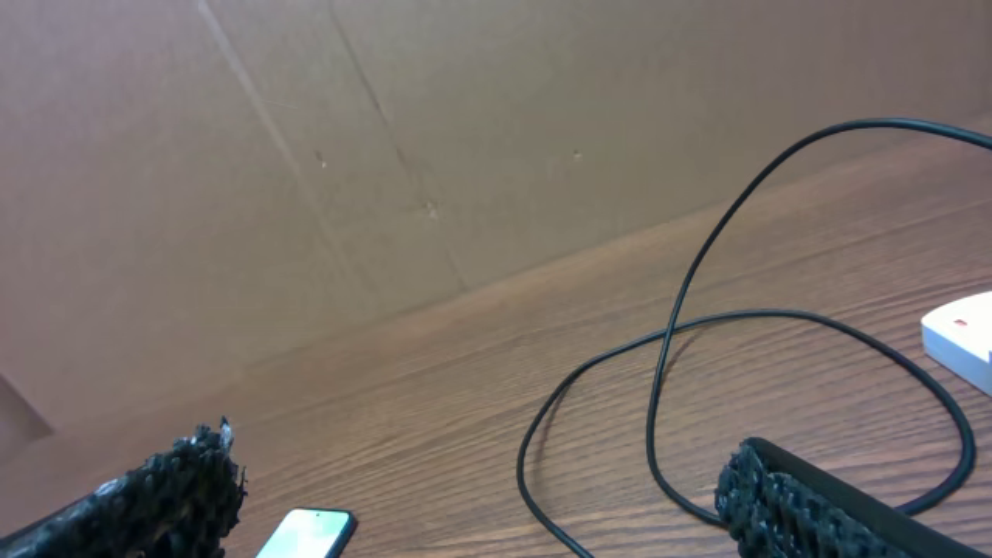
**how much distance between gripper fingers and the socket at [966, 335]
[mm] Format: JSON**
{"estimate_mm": 306}

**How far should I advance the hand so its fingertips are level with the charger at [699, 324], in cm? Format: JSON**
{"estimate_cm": 28.6}

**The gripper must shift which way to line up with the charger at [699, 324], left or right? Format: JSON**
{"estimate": "right"}

